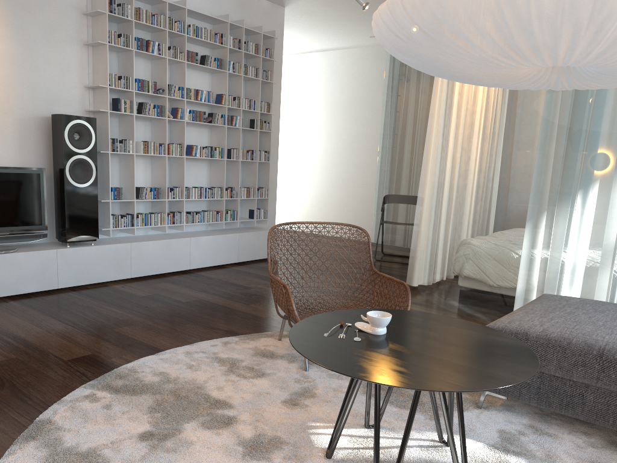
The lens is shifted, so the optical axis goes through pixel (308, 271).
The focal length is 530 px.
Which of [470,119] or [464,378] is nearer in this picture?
[464,378]

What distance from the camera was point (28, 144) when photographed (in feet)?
13.4

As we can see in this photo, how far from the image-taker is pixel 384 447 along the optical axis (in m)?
2.05

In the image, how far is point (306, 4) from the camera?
5.85 m

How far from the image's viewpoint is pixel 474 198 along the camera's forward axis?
3509mm

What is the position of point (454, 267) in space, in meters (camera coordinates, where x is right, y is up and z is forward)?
(1.00, 0.02, 3.65)

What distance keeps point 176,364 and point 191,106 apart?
10.8ft

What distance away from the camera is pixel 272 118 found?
6.16 metres

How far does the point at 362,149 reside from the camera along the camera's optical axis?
307 inches

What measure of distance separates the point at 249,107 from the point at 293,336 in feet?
13.9

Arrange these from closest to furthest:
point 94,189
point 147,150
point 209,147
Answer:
1. point 94,189
2. point 147,150
3. point 209,147

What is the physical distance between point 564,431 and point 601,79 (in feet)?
4.75

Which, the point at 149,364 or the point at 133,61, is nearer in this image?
the point at 149,364

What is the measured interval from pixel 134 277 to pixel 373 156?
4.24 m

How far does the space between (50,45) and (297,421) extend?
11.8 ft

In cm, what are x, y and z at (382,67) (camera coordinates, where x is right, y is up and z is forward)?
(104, 285, 744)

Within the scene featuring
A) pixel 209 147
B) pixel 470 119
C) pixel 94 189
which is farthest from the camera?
pixel 209 147

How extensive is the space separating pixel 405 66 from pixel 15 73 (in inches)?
112

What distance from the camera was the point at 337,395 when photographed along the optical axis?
2.48 metres

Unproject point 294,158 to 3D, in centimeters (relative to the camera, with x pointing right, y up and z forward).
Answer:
(-22, 182, 860)

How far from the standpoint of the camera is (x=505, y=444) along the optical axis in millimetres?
2130

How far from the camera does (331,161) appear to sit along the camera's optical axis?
8.16 m

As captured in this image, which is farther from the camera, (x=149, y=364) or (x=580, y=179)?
(x=580, y=179)
